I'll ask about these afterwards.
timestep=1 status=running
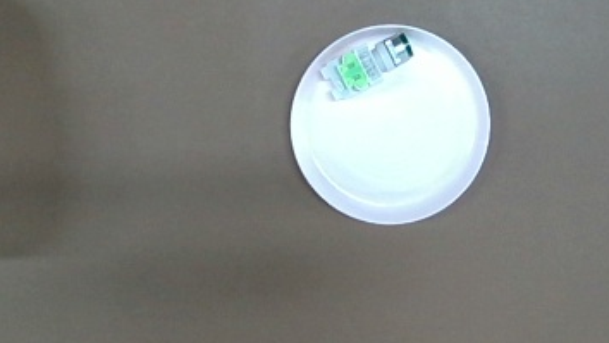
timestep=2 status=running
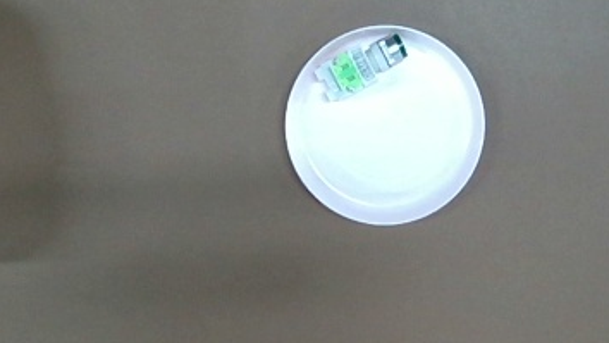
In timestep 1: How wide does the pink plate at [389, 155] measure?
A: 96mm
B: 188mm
B: 188mm
